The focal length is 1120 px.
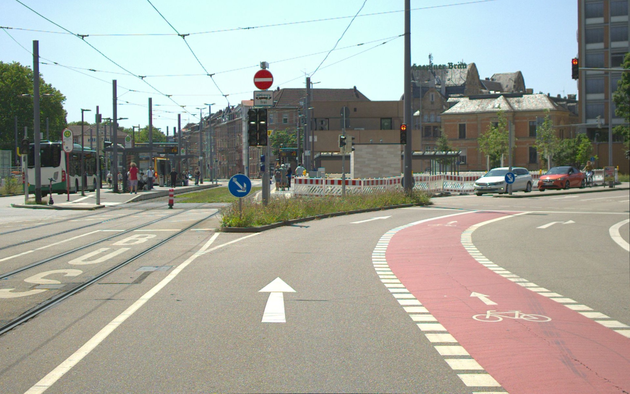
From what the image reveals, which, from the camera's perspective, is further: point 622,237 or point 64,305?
point 622,237

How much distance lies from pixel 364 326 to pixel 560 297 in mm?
3929

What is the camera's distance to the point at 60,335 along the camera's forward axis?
35.9ft

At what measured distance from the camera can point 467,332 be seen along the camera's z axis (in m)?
11.1

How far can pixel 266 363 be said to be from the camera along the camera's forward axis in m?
9.25

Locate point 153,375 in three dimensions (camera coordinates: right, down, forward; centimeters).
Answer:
(-126, 143, 889)

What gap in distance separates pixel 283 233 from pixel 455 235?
4215 mm

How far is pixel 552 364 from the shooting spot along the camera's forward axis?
9.25 m

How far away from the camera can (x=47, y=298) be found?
1384 cm

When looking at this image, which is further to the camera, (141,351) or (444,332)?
(444,332)

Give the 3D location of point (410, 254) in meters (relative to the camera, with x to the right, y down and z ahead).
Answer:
(1.89, 1.19, 21.76)

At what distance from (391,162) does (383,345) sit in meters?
54.0

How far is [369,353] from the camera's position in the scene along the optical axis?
32.1 feet

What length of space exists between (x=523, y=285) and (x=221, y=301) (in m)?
4.64

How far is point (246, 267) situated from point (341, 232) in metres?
9.53

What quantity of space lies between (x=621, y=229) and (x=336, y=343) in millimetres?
21926

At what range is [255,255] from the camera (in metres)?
21.4

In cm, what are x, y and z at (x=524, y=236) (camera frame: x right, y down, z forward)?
(518, 106, 2752)

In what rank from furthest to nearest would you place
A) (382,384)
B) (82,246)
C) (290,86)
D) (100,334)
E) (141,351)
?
(290,86) > (82,246) > (100,334) > (141,351) > (382,384)

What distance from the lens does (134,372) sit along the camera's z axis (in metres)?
9.02

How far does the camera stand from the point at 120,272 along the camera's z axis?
57.9 feet

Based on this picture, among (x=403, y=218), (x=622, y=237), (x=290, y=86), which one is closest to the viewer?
(x=622, y=237)

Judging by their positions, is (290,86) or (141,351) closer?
(141,351)
